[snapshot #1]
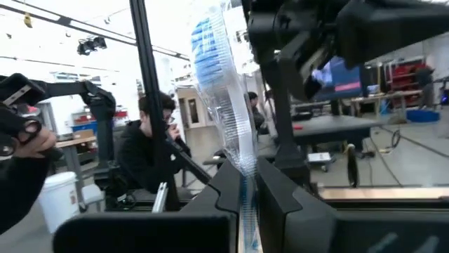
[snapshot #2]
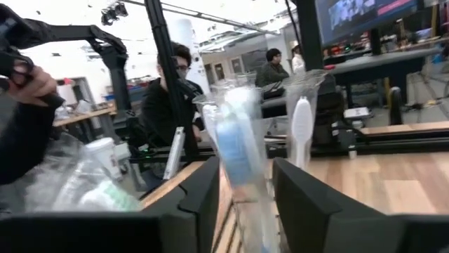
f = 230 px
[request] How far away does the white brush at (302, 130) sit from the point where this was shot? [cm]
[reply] It's roughly 16.1 centimetres from the lens.
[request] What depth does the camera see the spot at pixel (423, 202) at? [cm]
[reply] Close to 29.8 centimetres.
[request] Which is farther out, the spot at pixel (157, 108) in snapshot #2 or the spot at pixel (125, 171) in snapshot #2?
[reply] Looks like the spot at pixel (125, 171) in snapshot #2.
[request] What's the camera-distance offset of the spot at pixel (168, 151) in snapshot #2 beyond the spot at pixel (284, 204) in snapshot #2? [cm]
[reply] The spot at pixel (168, 151) in snapshot #2 is 68.3 centimetres farther back.
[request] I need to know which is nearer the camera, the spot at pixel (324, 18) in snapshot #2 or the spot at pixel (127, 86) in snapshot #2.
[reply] The closer one is the spot at pixel (127, 86) in snapshot #2.
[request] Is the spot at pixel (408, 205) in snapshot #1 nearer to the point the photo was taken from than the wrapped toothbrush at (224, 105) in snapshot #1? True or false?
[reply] false
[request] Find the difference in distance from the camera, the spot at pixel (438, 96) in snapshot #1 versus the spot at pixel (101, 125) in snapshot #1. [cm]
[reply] The spot at pixel (438, 96) in snapshot #1 sits 383.0 centimetres further back.
